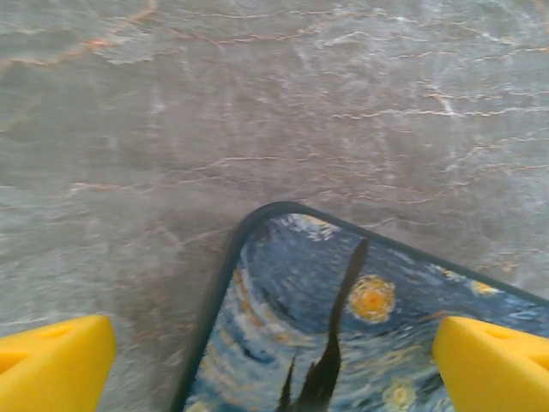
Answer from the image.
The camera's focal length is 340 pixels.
**Question:** Quick one: depth of the point at 169,217?
**Answer:** About 154 mm.

**Question:** Give me the depth of the point at 268,49.
**Answer:** It's 169 mm away.

**Question:** Find the distance between the point at 260,115 and the camera.
**Answer:** 166 mm from the camera.

**Question:** Roughly how far is the point at 169,217 from the point at 260,115 in the actual scene?
**Answer:** About 66 mm.

**Question:** Work out which of the point at 123,178 and the point at 533,145 is closer to the camera.
**Answer:** The nearer one is the point at 123,178.

